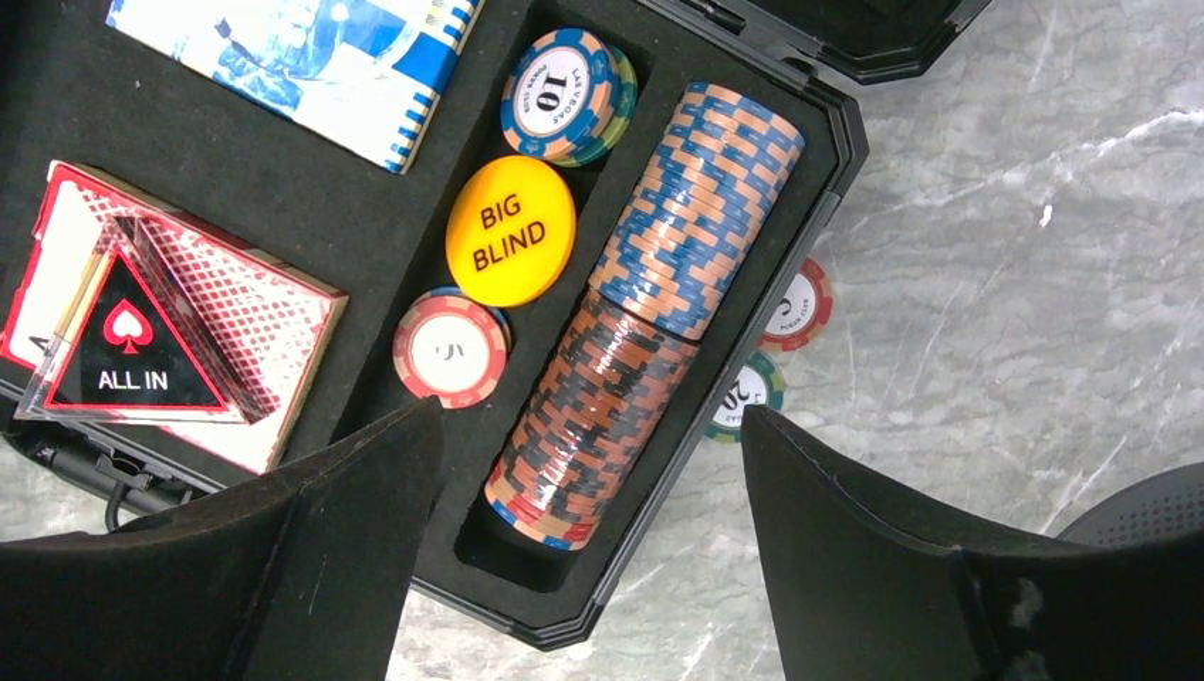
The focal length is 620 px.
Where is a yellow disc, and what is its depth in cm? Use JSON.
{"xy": [511, 226], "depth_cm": 19.4}
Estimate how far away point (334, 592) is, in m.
0.093
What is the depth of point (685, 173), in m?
0.172
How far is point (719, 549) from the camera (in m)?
0.265
